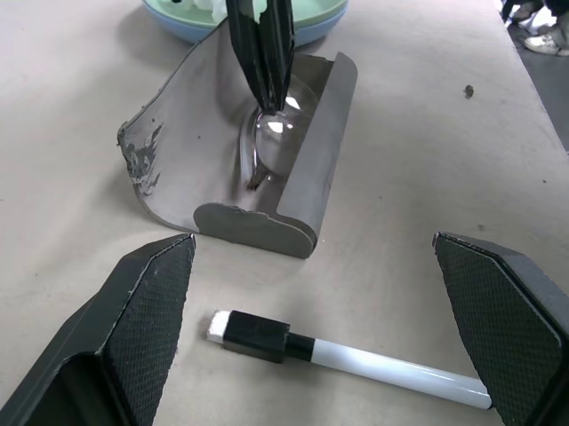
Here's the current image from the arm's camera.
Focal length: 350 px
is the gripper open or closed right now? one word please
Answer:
open
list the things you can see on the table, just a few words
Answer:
marker, curved grey holder, shiny black-handled utensil, green and blue dishes
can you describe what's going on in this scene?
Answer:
a gripper's two dark textured fingers are reaching over a pale tabletop, with a white and black marker lying between them. behind it there's a curved grey piece holding something shiny with a black handle, and some green and blue dishes sit at the top edge. part of a shoe shows on the floor in the top right corner.
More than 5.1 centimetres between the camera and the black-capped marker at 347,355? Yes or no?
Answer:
yes
